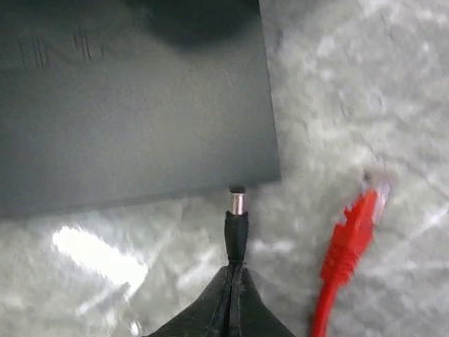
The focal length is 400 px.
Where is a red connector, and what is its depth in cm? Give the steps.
Position in the image: (354, 232)
Edges: (327, 251), (356, 265)
Span in pixels = √((356 - 327)² + (265 - 251)²) = 32 px
Physical span ≈ 1.2 cm
Depth = focal length × physical span / span in pixels = 400 × 1.2 / 32 = 15.0 cm
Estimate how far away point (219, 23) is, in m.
0.118
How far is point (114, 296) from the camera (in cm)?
15.3
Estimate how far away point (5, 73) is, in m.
0.113
